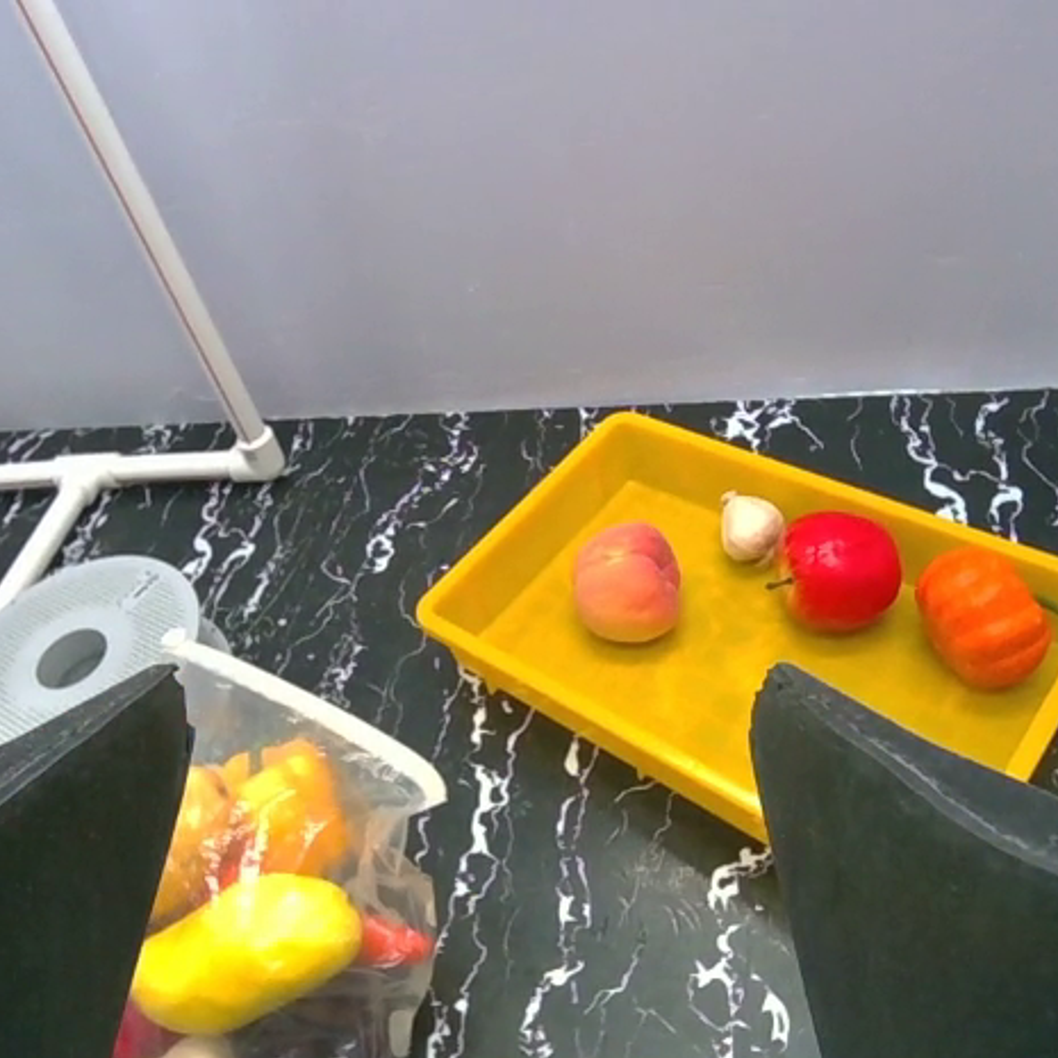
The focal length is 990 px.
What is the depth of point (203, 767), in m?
0.566
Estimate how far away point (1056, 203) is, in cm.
68.7
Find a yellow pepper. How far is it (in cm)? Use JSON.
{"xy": [260, 945], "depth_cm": 46.0}
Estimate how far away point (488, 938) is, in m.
0.574
